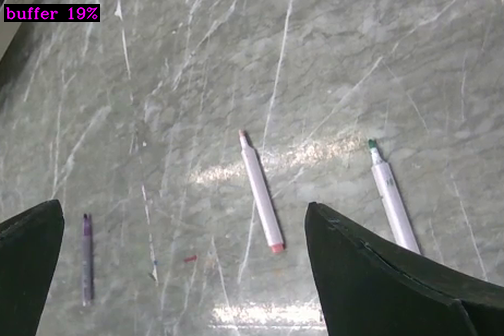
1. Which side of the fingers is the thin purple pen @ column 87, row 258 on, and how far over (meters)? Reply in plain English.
Lining my fingers up with the thin purple pen @ column 87, row 258 takes a sideways move of 0.123 m to the left.
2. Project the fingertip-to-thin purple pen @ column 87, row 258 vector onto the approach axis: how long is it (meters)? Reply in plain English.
Along the gripper's pointing direction, the thin purple pen @ column 87, row 258 lies ahead of the fingertips by 0.150 m.
